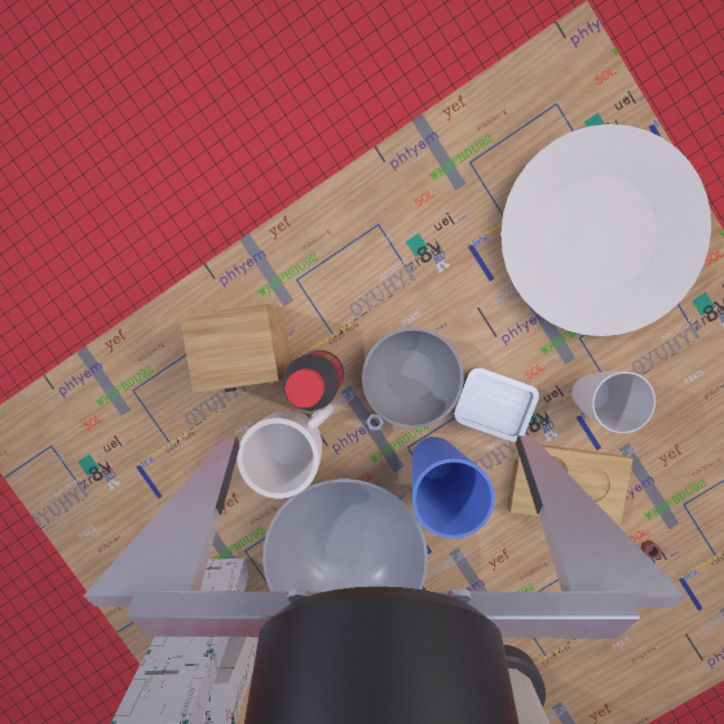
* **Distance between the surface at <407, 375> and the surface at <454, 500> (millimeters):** 132
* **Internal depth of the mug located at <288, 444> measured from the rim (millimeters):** 65
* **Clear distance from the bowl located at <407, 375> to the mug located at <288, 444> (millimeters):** 34
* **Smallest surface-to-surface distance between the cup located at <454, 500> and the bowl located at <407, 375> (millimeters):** 18
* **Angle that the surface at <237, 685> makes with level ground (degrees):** 90
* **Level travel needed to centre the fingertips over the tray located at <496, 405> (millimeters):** 135
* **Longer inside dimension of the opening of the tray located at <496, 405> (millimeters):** 65
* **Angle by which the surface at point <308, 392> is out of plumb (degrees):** 90
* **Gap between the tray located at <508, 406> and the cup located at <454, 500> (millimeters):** 23
